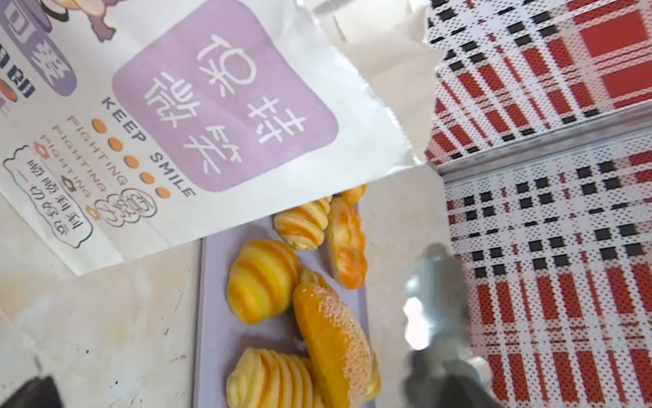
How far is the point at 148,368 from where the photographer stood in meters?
0.362

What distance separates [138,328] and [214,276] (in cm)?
8.8

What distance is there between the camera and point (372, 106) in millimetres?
165

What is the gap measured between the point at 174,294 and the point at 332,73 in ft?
0.975

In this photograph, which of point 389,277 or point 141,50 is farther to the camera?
point 389,277

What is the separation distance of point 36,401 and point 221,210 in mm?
148

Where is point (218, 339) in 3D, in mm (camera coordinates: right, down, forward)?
(-100, 113, 422)

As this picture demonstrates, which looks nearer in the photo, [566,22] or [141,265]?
[141,265]

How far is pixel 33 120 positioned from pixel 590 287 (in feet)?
2.856

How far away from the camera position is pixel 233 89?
6.77 inches

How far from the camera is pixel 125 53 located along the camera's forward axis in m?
0.174

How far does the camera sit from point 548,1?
2.201 ft

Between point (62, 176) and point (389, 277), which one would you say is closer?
point (62, 176)

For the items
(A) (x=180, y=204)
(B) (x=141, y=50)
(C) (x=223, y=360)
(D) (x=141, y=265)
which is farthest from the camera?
(C) (x=223, y=360)

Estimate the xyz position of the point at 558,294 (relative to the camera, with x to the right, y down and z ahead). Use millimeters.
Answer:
(379, 134, 877)

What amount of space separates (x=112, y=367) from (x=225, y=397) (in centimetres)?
11.3

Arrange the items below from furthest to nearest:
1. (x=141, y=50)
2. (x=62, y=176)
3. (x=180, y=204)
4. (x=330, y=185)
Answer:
(x=62, y=176) → (x=180, y=204) → (x=330, y=185) → (x=141, y=50)

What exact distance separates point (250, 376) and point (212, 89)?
0.290 meters

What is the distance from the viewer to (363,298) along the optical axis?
24.51 inches

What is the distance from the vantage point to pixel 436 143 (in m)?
0.978

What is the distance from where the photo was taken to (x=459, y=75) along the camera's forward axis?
81.2 cm

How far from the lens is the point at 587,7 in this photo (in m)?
0.680

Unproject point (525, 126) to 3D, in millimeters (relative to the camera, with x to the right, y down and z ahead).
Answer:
(363, -142, 925)
